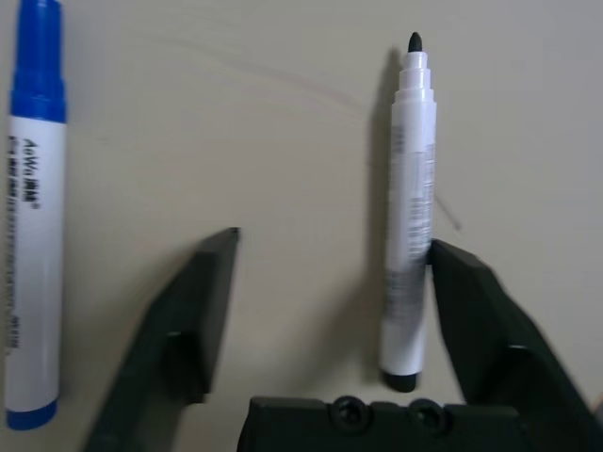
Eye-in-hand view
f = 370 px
How far is the blue cap at <39, 61> from me, looking through this camera?
10.5 centimeters
So how far away from us is the spot at pixel <481, 37> in this picture?
12.7 centimeters
What distance is the spot at pixel <550, 70> from the camera at?
13.2 centimeters
Depth check: is the spot at pixel <110, 68> in front of the spot at pixel <315, 318> from the camera's point of view?
yes
Tell me the distance between the camera and the spot at pixel <298, 299>.
13.6 centimeters
